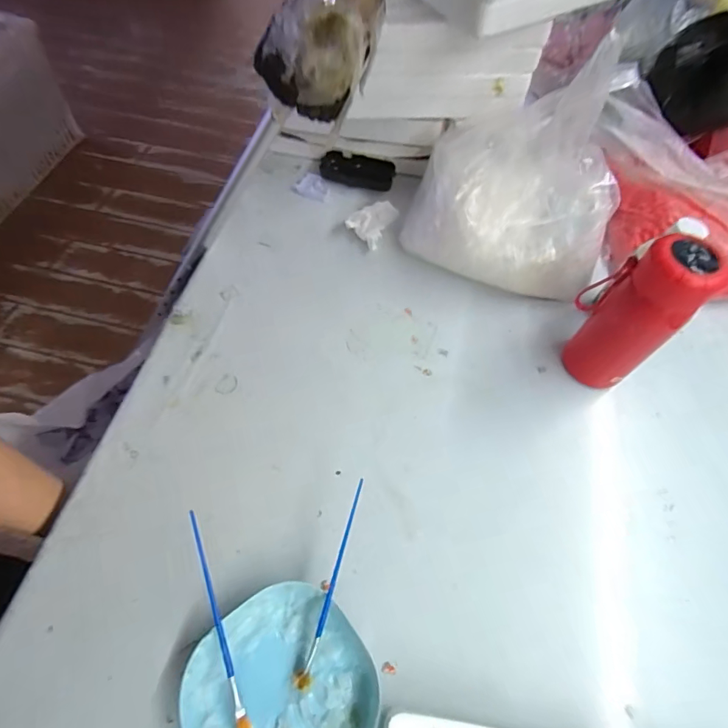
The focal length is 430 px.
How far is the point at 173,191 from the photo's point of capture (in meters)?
1.779

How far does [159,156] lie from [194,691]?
2085 mm

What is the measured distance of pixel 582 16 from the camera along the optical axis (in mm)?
738

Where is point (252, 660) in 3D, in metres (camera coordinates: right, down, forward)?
(-0.089, 0.238, 0.349)

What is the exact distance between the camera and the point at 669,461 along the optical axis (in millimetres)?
462

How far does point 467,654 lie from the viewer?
37.2 centimetres

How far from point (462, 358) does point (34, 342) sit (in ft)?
4.743

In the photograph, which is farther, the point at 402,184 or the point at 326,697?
the point at 402,184

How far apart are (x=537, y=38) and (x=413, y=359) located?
40.5cm

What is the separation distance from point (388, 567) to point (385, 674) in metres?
0.081

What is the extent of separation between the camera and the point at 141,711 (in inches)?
13.17

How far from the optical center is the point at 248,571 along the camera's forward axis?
15.26 inches

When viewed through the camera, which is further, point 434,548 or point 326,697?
point 434,548

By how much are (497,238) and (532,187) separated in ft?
0.209

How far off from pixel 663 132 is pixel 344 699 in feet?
2.376

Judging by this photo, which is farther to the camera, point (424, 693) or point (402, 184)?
point (402, 184)

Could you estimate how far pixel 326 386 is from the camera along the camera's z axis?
1.606 ft

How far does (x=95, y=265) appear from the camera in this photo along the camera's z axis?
153.8 centimetres

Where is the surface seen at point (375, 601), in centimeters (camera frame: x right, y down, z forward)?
(1.0, 20.8, 38.2)

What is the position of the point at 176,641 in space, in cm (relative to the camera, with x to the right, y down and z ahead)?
(-15.4, 22.8, 35.7)

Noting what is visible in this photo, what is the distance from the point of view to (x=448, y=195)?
0.506 meters

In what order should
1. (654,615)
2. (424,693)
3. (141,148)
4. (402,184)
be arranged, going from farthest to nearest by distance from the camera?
1. (141,148)
2. (402,184)
3. (654,615)
4. (424,693)

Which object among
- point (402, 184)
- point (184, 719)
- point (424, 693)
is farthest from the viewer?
point (402, 184)
